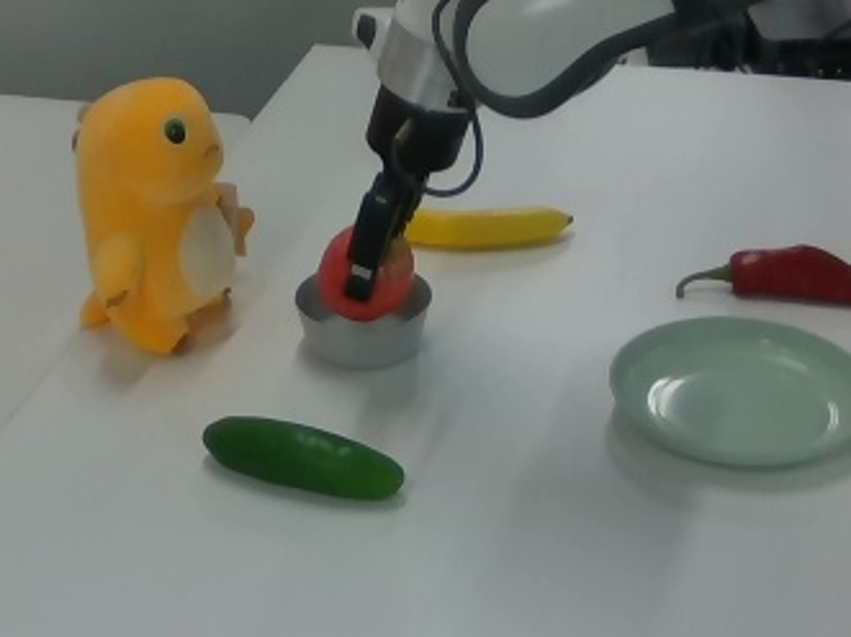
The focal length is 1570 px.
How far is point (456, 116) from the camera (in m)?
1.193
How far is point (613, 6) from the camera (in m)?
0.987
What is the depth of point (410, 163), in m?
1.204
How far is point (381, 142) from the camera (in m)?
1.207
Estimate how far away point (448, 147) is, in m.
1.201
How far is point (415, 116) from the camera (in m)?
1.203
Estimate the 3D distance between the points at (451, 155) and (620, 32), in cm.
23.3
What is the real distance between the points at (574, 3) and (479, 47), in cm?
6.7
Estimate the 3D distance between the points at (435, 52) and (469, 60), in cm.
10.4
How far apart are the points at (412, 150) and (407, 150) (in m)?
0.004
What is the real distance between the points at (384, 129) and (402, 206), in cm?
6.9
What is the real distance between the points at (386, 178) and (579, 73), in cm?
22.7
